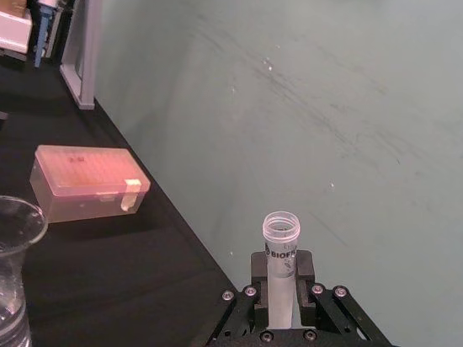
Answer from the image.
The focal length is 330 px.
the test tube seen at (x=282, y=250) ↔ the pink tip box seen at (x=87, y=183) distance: 32 cm
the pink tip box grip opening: 9 cm
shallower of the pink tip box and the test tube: The test tube
